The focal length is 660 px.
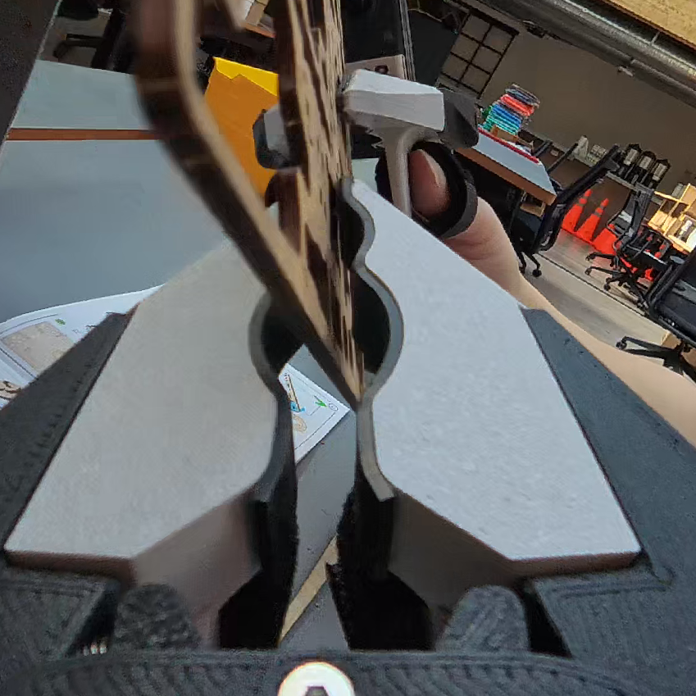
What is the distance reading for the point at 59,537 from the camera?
70 mm

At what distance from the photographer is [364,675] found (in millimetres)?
57

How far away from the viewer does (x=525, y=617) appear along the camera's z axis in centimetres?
6.4

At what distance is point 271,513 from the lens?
7.5cm

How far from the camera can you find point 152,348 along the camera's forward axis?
0.09 meters

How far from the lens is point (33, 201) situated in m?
0.42

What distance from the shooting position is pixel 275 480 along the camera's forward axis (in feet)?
0.25

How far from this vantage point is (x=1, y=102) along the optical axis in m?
0.28
